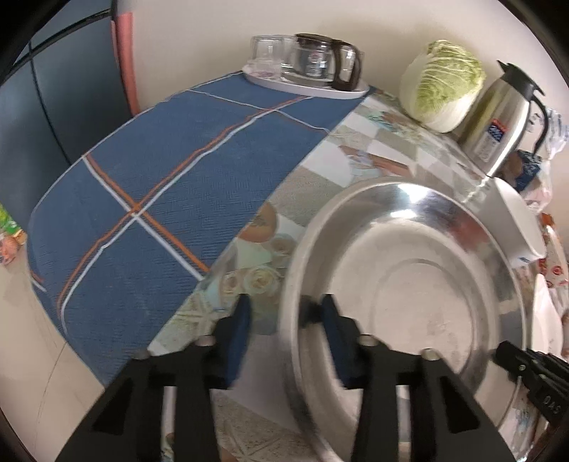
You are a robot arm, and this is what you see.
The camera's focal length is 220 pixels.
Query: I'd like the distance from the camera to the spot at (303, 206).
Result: 17.1 centimeters
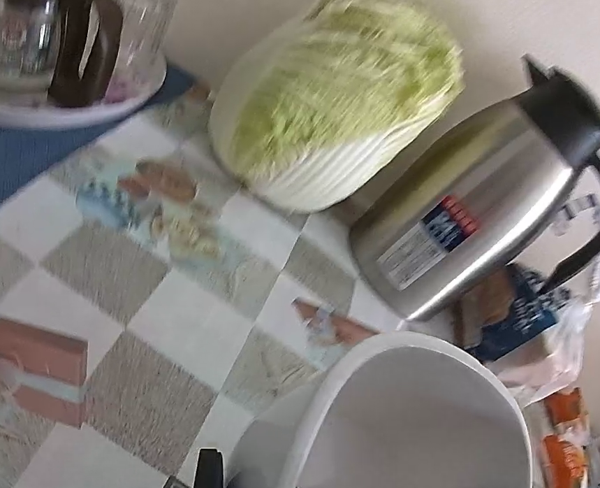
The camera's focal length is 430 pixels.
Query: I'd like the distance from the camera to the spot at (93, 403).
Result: 18.8 centimeters
